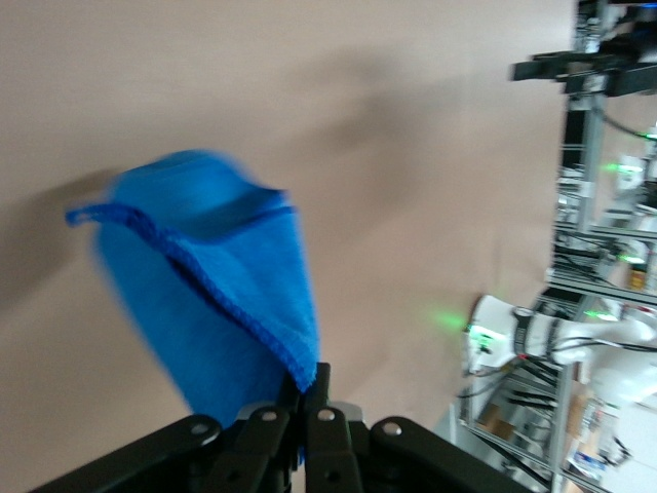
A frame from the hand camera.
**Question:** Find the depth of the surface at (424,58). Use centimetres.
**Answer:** 71.8

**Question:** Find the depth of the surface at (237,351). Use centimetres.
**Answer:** 16.7

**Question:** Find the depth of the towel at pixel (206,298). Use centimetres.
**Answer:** 16.5

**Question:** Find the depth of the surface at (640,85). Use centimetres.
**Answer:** 45.8

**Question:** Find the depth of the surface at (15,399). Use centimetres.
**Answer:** 34.8

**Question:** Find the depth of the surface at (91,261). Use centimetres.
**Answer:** 37.4

